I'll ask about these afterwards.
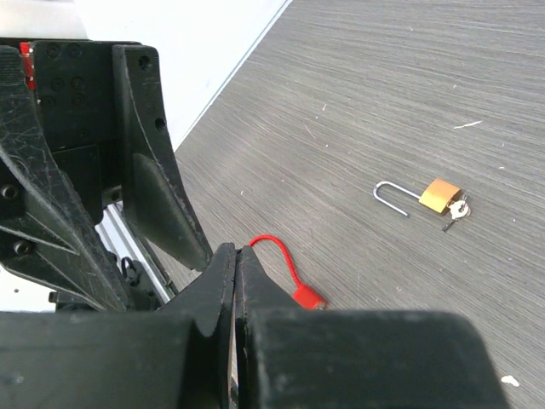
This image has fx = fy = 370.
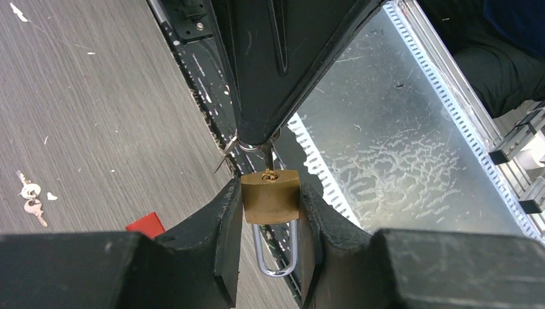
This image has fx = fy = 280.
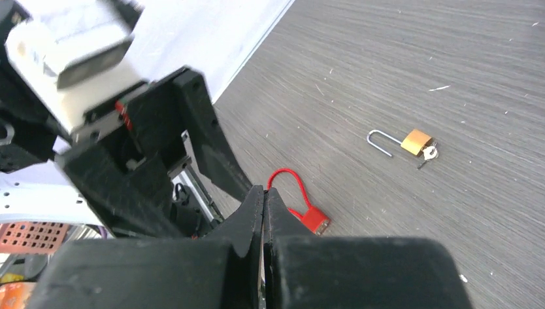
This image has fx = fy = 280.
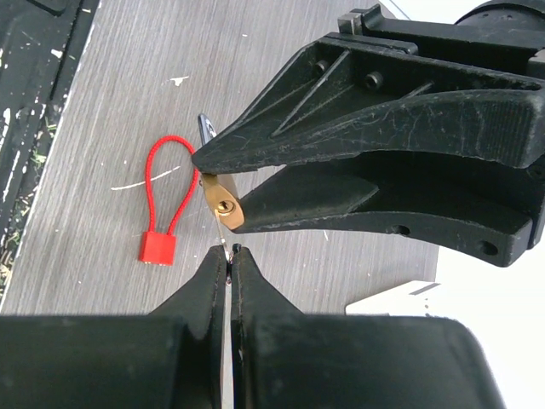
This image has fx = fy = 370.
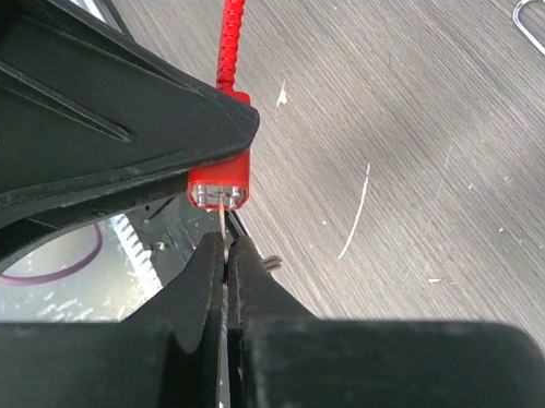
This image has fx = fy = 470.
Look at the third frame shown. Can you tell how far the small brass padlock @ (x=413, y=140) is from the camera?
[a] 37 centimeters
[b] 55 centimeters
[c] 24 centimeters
[a]
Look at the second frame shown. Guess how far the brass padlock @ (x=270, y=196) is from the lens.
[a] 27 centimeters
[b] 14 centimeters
[b]
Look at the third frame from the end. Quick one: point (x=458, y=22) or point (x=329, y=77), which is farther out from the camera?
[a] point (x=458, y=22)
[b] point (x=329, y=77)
[b]
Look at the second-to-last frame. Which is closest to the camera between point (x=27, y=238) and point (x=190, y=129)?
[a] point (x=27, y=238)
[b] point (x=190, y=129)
[a]
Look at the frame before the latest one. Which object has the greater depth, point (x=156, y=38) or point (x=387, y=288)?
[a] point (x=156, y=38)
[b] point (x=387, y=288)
[b]
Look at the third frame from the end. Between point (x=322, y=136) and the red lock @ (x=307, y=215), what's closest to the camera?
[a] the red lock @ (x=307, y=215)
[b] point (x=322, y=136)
[a]
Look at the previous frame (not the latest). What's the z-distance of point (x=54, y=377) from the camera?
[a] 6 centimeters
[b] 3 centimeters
[b]
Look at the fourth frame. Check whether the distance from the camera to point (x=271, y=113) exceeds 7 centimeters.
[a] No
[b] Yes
[b]
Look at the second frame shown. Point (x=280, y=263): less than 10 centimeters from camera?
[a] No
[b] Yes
[a]
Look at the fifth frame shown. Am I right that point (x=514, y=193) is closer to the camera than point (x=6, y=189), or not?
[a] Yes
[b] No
[b]
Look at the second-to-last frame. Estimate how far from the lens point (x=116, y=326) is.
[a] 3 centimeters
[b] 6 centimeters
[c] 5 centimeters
[a]
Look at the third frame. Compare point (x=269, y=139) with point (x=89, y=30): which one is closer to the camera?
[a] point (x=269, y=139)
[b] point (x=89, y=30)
[b]
